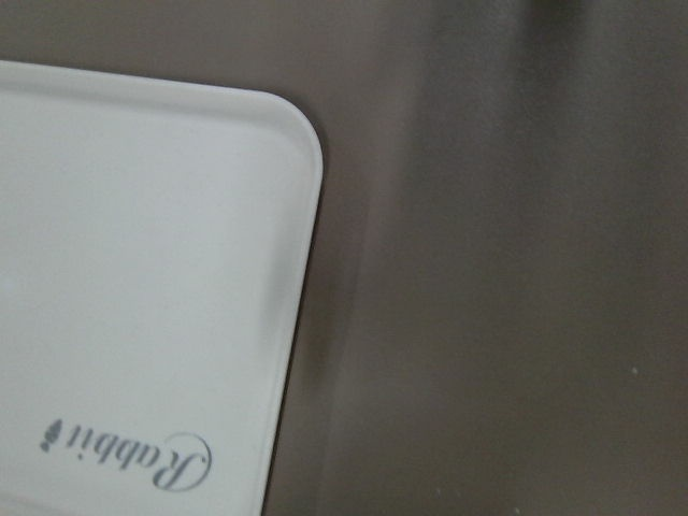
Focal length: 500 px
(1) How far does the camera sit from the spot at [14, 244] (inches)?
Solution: 10.1 inches.
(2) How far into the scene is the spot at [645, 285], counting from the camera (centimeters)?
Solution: 20.7 centimeters.
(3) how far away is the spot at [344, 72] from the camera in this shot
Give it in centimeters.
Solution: 23.6 centimeters.
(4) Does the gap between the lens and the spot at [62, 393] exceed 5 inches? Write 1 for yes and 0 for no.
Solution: 1
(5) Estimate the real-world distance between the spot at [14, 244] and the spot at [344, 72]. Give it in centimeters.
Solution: 19.0 centimeters.
